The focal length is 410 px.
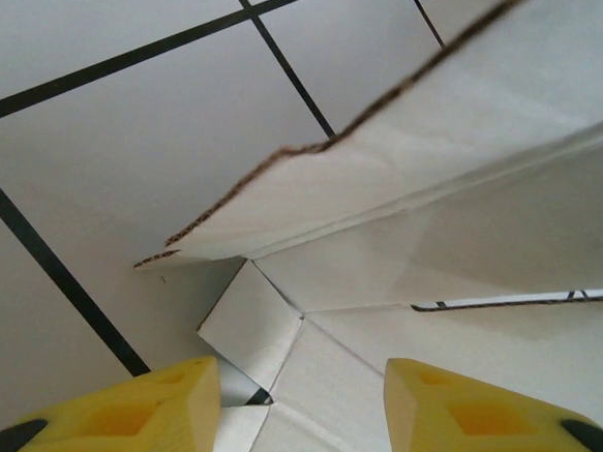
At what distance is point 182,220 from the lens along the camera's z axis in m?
0.116

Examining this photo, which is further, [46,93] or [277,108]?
[277,108]

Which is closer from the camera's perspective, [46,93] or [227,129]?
[46,93]

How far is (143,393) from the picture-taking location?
72 millimetres

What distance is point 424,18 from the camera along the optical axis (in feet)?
0.669

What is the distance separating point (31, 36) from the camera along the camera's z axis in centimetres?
10.4

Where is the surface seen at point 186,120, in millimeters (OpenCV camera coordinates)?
(-35, -32, 123)

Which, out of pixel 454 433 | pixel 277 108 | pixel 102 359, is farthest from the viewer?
pixel 277 108

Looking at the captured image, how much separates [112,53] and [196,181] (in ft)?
0.140

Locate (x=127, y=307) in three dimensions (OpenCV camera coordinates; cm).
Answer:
(-4.4, 2.1, 10.3)

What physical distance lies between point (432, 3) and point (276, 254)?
17.2 cm

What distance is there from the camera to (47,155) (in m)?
0.100

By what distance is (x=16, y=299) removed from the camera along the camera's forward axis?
91 mm

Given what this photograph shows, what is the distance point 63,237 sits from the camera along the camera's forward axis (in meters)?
0.098

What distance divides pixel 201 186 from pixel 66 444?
0.077m

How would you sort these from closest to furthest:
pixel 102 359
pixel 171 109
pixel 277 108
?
1. pixel 102 359
2. pixel 171 109
3. pixel 277 108

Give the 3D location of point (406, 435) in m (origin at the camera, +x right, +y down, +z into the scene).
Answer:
(0.020, 0.040, 0.078)

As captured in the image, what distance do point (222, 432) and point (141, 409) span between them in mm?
46

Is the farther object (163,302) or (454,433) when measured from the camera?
(163,302)

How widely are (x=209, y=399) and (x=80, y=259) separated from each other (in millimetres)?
48

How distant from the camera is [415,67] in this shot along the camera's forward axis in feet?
0.627

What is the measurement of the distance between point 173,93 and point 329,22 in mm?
79

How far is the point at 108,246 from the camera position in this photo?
0.104 metres
